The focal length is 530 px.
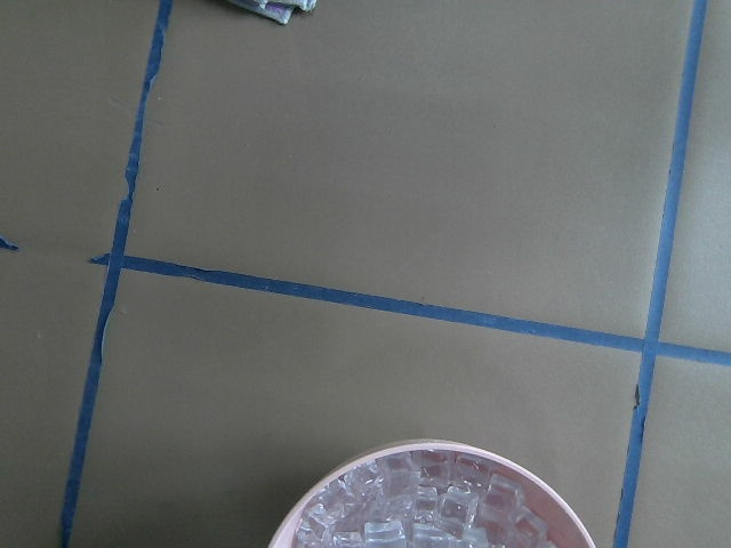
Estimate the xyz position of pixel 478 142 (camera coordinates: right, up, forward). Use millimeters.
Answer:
(84, 99, 401)

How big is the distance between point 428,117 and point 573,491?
0.301 m

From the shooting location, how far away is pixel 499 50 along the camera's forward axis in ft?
1.324

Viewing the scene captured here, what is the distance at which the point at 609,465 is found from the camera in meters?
0.393

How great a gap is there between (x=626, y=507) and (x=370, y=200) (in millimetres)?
298

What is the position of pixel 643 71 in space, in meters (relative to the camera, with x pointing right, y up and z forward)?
(0.212, 0.154, 0.403)

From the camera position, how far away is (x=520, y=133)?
1.317ft

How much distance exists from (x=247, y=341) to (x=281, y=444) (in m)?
0.081

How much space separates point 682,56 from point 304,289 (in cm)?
34.0

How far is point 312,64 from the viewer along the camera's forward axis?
40.3cm

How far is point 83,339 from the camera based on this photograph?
1.297ft

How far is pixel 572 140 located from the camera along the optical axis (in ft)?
1.317

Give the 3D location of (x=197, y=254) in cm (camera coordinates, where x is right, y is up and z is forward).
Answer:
(-12.8, 1.4, 39.8)

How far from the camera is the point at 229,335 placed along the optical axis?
0.396 m

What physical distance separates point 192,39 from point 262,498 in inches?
13.81

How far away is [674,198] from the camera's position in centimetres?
40.0

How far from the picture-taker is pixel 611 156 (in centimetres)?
40.1

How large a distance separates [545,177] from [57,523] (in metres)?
0.448
